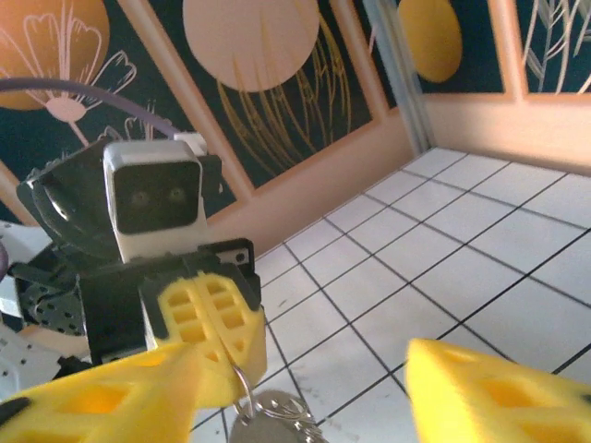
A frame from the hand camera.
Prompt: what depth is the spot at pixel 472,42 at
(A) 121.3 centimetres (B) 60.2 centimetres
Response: B

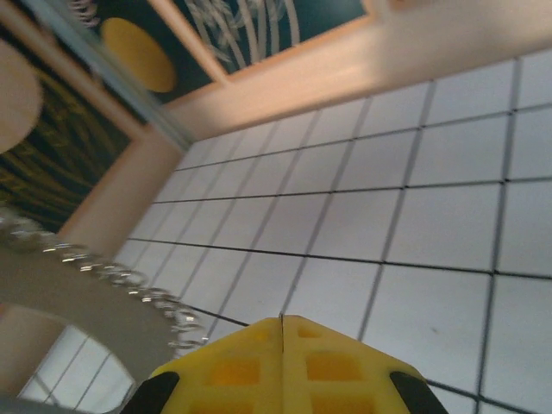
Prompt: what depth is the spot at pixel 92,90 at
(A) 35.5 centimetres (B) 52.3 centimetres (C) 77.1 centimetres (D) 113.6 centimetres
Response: C

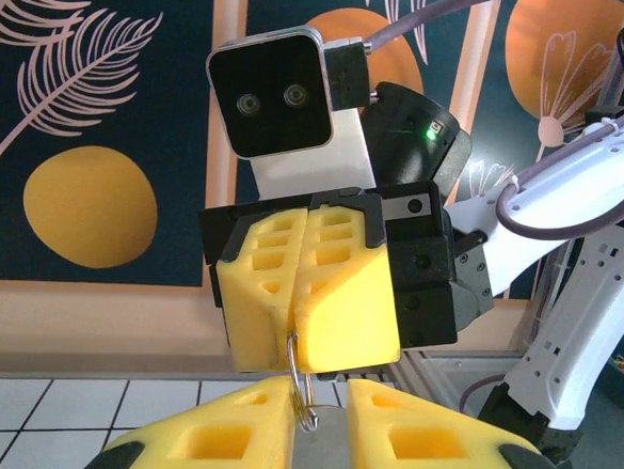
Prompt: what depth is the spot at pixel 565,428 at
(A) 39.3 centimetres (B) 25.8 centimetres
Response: A

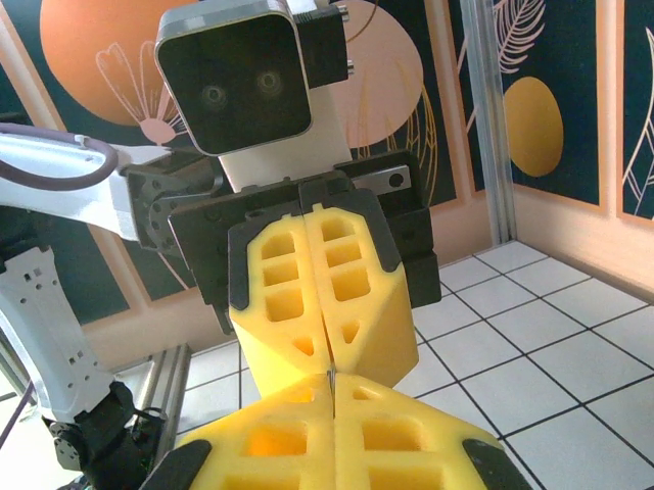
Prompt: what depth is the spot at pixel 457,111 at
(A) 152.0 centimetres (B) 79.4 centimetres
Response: B

